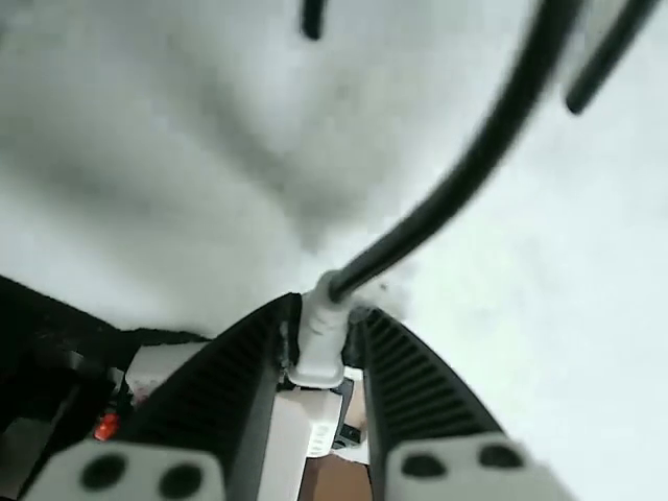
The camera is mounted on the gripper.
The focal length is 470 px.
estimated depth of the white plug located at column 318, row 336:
12.4 centimeters
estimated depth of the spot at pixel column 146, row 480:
7.0 centimeters
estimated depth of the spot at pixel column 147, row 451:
7.5 centimeters
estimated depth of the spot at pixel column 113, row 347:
21.9 centimeters
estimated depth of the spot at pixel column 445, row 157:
11.2 centimeters
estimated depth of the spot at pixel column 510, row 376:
18.2 centimeters
